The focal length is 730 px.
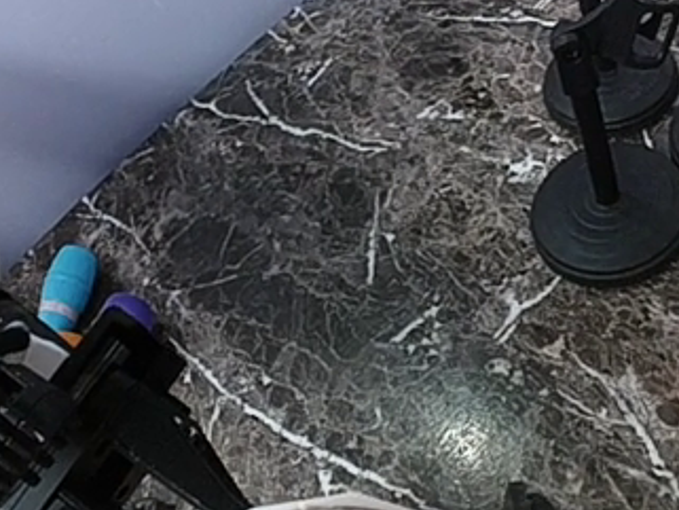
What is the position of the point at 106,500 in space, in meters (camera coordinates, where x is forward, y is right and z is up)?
(0.235, -0.080, -0.087)

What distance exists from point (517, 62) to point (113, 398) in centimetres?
47.3

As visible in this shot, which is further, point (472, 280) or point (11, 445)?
point (472, 280)

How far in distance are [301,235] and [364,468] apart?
0.212 meters

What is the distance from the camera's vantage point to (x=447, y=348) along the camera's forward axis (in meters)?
0.468

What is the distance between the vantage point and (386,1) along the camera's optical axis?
72.9cm

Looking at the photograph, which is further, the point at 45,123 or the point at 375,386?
the point at 45,123

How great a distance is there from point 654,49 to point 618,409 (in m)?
0.202

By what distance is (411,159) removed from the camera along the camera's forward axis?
0.579m

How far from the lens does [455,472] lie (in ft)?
1.365

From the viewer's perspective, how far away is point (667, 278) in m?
0.424

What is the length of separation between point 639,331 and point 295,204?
1.006ft

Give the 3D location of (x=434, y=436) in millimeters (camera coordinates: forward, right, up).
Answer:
(435, 58, -112)

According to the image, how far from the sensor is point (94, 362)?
0.795 feet

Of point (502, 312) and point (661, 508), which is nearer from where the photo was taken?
point (661, 508)

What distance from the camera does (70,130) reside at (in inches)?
29.93

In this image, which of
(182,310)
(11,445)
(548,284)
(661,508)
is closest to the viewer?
(11,445)

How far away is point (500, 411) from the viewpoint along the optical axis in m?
0.426

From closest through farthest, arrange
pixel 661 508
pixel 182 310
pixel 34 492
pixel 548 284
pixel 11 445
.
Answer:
pixel 11 445 → pixel 34 492 → pixel 661 508 → pixel 548 284 → pixel 182 310

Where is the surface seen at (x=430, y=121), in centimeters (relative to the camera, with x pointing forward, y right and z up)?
(59.7, 7.6, 11.1)

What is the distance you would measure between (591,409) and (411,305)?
5.84 inches

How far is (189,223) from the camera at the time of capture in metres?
0.655

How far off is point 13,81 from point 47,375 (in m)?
0.570
